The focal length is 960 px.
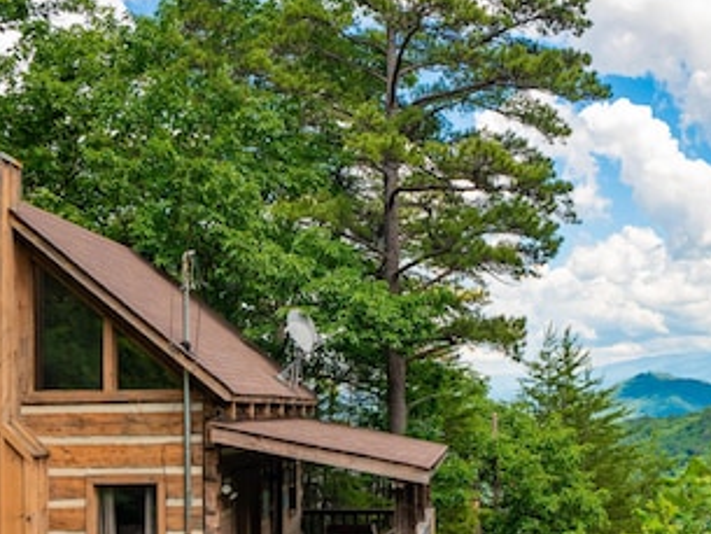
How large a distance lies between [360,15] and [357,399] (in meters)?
9.97

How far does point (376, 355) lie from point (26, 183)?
10875 mm

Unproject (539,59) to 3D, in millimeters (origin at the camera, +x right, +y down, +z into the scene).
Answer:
(4500, -5021, 23664)

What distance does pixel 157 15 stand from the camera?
30216 millimetres

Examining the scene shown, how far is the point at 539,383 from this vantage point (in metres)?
33.9

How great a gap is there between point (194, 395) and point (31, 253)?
3085mm

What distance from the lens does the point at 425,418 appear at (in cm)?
2521

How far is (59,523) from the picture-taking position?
13250 millimetres

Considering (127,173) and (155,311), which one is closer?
(155,311)

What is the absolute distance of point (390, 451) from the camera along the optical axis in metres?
15.1

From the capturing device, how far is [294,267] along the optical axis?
2163cm

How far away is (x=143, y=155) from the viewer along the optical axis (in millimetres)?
24504

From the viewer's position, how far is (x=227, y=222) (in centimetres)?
2264

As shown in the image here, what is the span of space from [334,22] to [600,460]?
1805 cm

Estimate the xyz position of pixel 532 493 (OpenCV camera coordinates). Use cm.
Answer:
(391, 498, 2065)

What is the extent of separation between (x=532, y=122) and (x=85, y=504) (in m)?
15.8

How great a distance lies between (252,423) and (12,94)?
16577 millimetres

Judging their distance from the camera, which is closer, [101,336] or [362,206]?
[101,336]

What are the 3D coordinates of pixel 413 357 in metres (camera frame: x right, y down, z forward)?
(1.49, 2.32, 24.30)

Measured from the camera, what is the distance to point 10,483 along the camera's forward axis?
12.9m

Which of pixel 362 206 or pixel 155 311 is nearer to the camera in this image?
pixel 155 311
